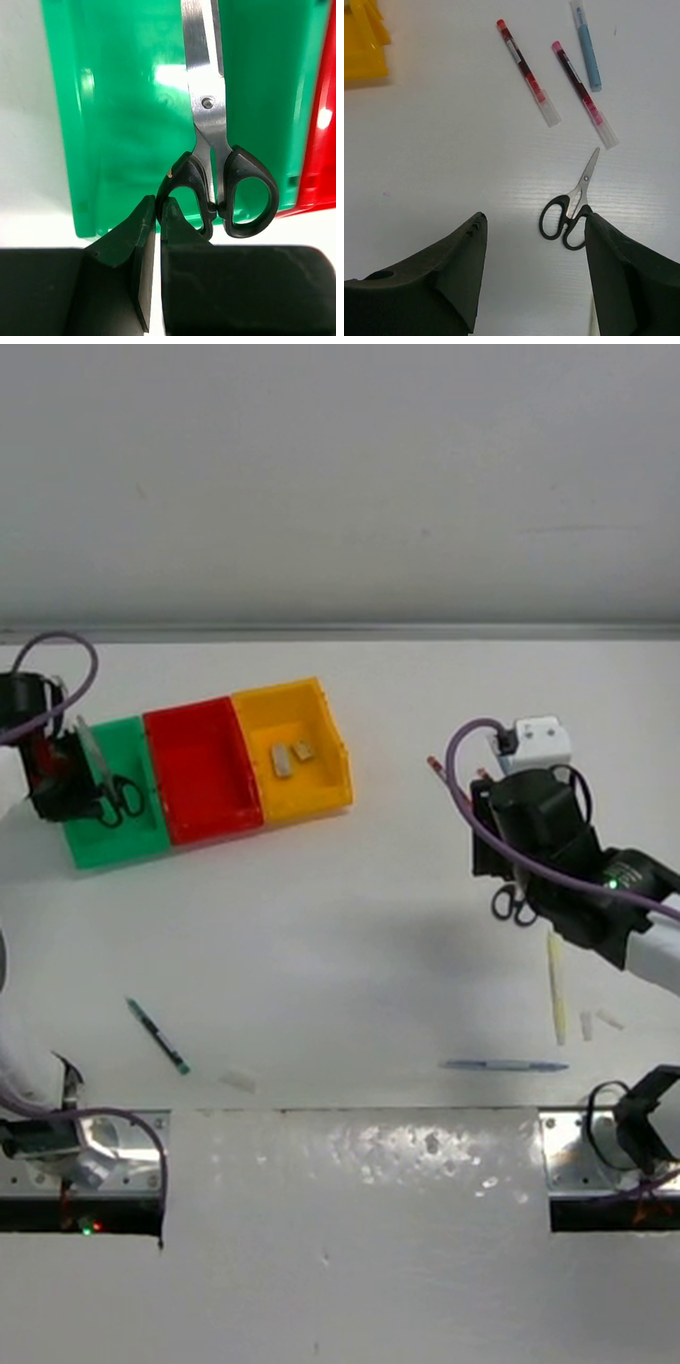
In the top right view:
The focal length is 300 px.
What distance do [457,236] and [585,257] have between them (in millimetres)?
230

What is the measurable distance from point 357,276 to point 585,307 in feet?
0.769

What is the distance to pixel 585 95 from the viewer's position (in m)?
0.331

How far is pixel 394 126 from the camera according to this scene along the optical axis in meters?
0.337

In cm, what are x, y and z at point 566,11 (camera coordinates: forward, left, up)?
(35.6, -6.6, 18.9)

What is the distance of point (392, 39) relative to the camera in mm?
355

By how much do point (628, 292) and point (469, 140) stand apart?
0.907 feet

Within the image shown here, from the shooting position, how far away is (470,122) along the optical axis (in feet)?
1.101

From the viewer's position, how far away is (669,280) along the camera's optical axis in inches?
2.43

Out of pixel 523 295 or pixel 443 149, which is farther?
pixel 443 149

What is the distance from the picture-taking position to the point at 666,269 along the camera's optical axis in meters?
0.073

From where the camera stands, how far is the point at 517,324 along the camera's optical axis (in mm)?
297

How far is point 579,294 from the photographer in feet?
0.984

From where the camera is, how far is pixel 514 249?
1.018 feet

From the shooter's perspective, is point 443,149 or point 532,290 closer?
point 532,290

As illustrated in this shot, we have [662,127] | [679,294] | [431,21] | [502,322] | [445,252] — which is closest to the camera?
[679,294]

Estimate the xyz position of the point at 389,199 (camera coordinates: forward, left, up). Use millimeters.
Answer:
(323, 129, -33)

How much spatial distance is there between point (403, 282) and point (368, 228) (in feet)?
0.926

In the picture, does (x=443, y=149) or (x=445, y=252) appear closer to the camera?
(x=445, y=252)

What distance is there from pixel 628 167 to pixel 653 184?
34 millimetres

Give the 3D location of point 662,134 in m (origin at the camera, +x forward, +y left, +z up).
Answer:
(0.327, -0.174, 0.039)

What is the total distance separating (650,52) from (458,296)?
0.358 m

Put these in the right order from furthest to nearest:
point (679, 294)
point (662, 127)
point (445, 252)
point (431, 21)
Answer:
1. point (431, 21)
2. point (662, 127)
3. point (445, 252)
4. point (679, 294)
